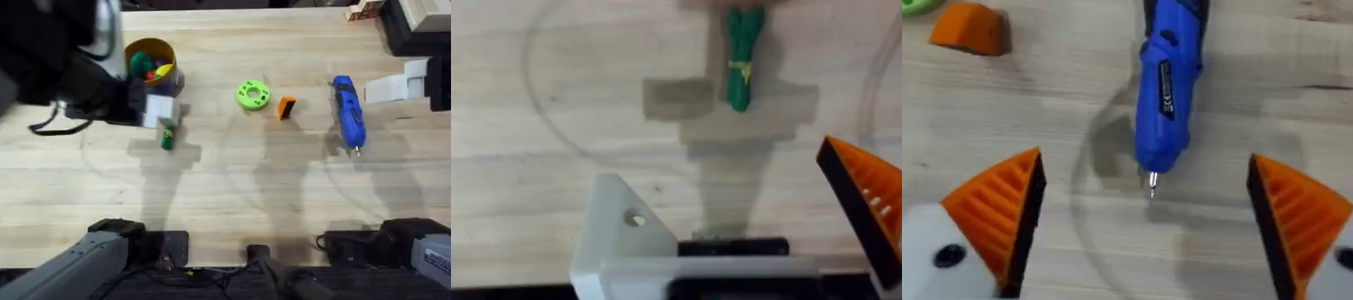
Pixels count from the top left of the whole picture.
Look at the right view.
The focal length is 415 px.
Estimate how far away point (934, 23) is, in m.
0.38
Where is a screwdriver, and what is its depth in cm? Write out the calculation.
Location: (1173, 62)
Edges: (1141, 68), (1199, 73)
Size in pixels = √((1199 − 1141)² + (73 − 68)²) = 58 px
True size ≈ 4.9 cm
Depth = focal length × true size / size in pixels = 415 × 4.9 / 58 = 35.1 cm
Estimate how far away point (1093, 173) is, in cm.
39.3
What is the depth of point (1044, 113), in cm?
38.6
